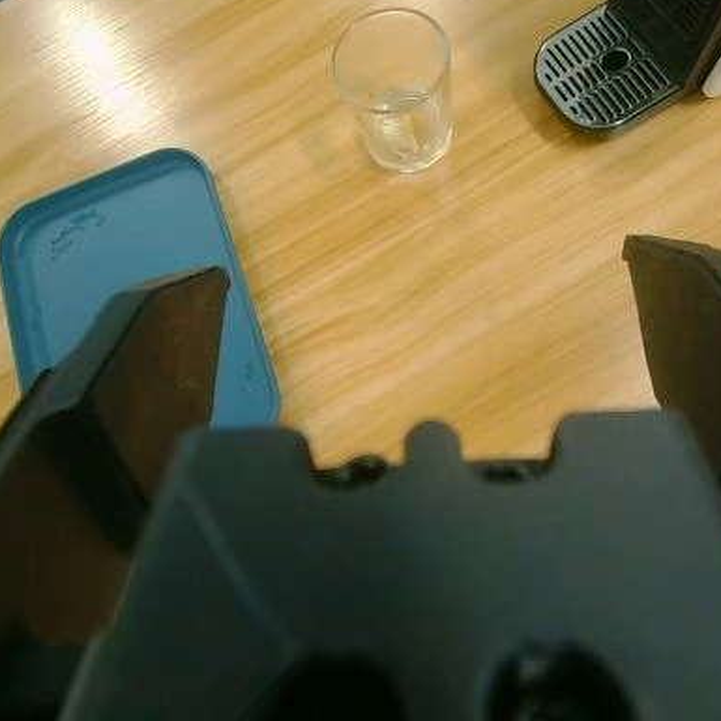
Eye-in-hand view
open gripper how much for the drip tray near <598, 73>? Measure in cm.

That'd be about 7.5 cm.

